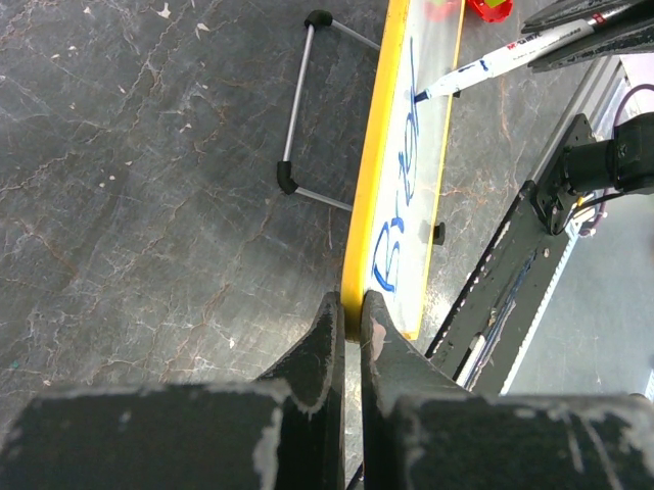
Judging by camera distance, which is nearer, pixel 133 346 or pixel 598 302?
pixel 133 346

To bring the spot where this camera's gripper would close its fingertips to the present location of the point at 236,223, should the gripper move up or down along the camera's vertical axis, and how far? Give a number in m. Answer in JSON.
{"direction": "up", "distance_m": 0.035}

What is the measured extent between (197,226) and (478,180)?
1.033ft

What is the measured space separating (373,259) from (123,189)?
202 millimetres

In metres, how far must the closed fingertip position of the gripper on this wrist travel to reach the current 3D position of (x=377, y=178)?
0.044

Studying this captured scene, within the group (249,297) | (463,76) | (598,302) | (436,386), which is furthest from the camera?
(598,302)

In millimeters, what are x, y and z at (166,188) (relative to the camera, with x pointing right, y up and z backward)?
(-103, 37, -294)

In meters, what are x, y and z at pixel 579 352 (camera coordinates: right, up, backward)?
(0.353, -0.150, -0.587)

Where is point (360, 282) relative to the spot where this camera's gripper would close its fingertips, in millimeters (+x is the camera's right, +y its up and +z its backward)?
(0, 8, 21)

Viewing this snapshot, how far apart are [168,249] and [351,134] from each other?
17.9 centimetres

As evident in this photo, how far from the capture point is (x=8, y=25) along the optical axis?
0.254 meters

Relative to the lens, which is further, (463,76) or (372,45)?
(372,45)

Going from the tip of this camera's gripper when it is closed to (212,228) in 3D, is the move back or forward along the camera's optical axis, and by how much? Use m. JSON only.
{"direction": "forward", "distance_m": 0.161}

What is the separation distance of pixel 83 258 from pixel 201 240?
70 mm

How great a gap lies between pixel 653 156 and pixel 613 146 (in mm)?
58

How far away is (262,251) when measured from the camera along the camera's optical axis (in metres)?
0.329

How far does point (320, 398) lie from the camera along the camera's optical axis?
0.221 feet

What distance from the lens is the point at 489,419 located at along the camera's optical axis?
0.031m

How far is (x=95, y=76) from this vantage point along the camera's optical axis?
0.903 feet

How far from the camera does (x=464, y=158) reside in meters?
0.467

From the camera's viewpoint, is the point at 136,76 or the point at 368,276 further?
the point at 136,76

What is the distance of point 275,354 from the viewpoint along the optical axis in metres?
0.332

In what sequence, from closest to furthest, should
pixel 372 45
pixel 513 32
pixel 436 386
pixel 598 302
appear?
pixel 436 386, pixel 372 45, pixel 513 32, pixel 598 302

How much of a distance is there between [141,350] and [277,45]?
24.2 centimetres

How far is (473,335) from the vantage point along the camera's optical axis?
0.461m

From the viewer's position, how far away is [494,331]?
47.9cm

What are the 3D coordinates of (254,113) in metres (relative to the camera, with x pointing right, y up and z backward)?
(-0.053, 0.097, -0.332)
